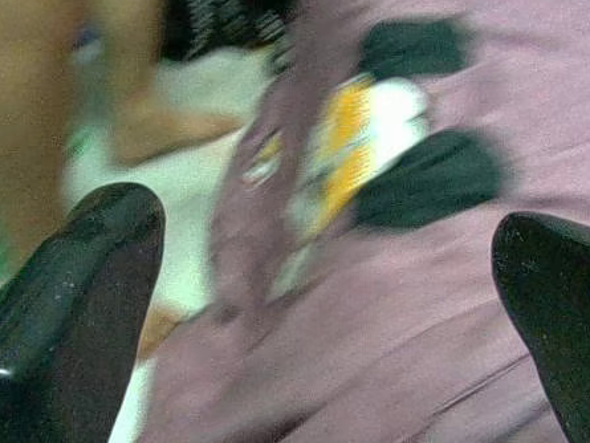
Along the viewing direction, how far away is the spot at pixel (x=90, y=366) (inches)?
2.8 inches
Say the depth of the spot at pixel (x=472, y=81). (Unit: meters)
0.378 meters
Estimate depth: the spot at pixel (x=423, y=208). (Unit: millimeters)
292 millimeters
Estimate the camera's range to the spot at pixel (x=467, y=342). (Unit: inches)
8.7 inches
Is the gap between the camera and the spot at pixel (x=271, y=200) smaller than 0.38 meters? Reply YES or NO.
NO
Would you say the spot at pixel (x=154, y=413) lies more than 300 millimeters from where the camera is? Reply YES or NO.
YES
